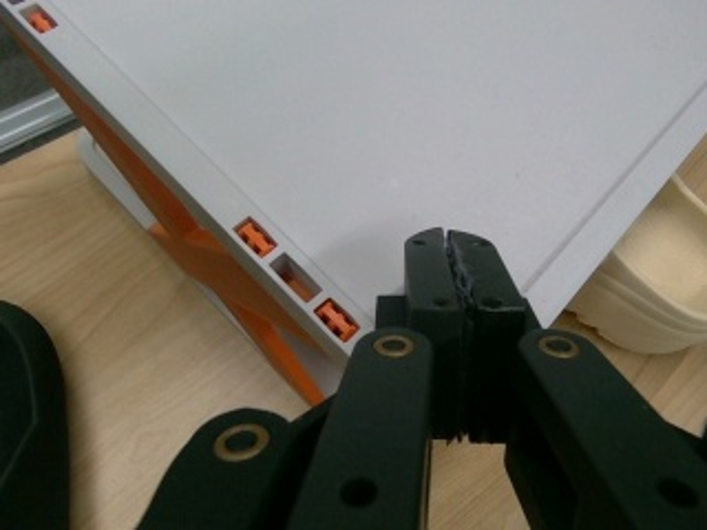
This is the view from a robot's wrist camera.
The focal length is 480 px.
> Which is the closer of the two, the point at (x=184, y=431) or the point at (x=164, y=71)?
the point at (x=164, y=71)
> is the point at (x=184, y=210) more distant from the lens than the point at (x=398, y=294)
yes
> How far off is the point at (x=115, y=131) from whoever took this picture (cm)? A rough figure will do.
~13 cm
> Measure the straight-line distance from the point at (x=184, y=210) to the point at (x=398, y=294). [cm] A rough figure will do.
~10 cm
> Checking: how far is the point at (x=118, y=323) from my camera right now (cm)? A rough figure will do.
~27 cm
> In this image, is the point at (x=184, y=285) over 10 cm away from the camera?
yes
